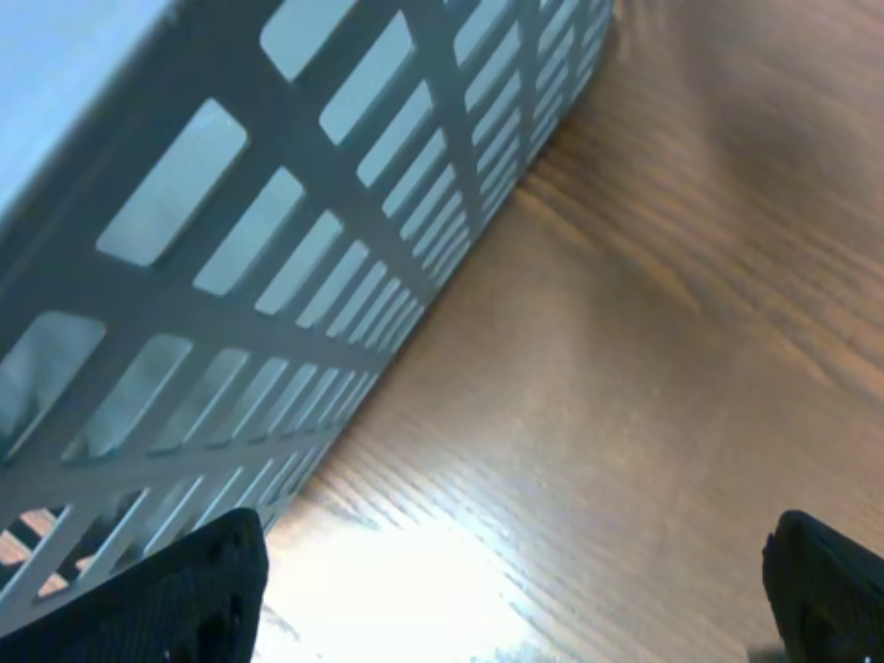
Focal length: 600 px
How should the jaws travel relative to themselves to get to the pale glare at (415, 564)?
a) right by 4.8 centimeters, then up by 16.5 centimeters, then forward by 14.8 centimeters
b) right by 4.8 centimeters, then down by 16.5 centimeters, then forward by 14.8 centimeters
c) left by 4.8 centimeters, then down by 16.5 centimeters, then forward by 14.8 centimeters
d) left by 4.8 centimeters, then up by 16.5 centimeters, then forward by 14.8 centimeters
c) left by 4.8 centimeters, then down by 16.5 centimeters, then forward by 14.8 centimeters

